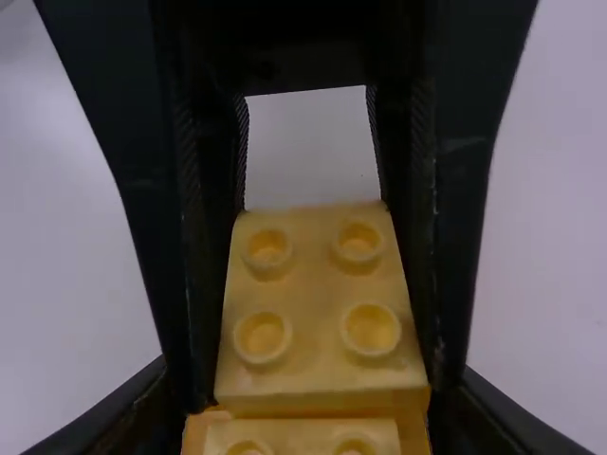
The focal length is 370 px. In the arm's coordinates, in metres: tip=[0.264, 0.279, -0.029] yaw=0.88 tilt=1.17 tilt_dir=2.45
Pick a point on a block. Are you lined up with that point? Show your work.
Block: at (319, 343)
Going straight down, the gripper lands at: (307, 368)
Offset right in the picture: about 0.003 m
Offset up in the picture: about -0.009 m, ignoring height (the point only appears above the landing spot because of the viewpoint)
Picture right, in the arm's axes = (cos(yaw), sin(yaw)) = (cos(0.88), sin(0.88)) = (0.637, 0.771)
Picture up, in the arm's axes = (-sin(yaw), cos(yaw)) = (-0.771, 0.637)
Move = offset right * picture right + offset up * picture up = 0.003 * (0.637, 0.771) + (-0.009) * (-0.771, 0.637) = (0.009, -0.003) m
New position = tip + move = (0.264, 0.279) + (0.009, -0.003) = (0.273, 0.276) m
Length of the move = sqrt(0.009^2 + (-0.003)^2) = 0.009 m
Lined up (within 0.02 m)? 0.009 < 0.02, so yes
